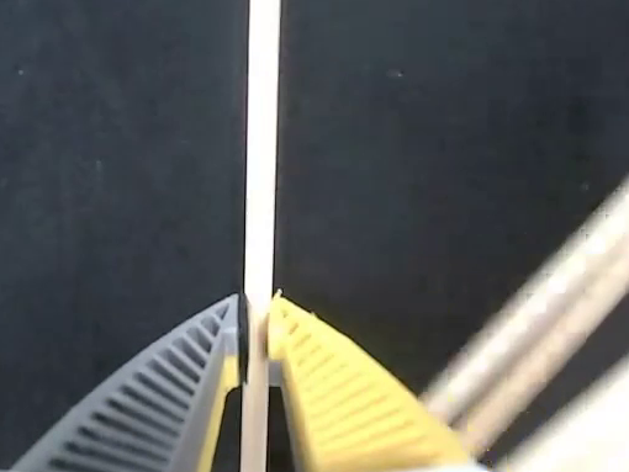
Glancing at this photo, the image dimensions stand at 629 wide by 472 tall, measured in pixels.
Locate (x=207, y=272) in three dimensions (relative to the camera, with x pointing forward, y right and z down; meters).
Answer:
(0.131, -0.025, 0.009)

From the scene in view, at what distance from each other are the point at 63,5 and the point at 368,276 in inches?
3.52

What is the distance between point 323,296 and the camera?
0.137 m

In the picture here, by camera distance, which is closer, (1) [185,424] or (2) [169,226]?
(1) [185,424]

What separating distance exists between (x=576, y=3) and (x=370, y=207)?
0.204 feet

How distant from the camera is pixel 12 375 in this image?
13.1 cm

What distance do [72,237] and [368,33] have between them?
80 millimetres

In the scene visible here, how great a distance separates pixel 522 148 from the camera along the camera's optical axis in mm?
133

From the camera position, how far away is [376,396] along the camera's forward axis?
3.93 inches

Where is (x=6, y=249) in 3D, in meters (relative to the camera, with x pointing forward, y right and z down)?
(0.123, -0.070, 0.003)

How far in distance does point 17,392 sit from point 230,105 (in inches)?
3.38

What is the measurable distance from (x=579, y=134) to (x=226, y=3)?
0.085 meters

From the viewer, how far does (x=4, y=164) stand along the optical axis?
0.387ft

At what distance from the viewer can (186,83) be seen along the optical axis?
119 mm

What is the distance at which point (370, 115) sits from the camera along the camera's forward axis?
126 millimetres

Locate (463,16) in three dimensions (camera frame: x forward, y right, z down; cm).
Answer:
(12.3, 3.2, -4.7)

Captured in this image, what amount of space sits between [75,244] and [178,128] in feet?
0.117

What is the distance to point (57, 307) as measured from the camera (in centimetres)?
12.8

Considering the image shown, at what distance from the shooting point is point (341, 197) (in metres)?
0.130

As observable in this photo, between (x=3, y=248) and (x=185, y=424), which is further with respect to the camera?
(x=3, y=248)
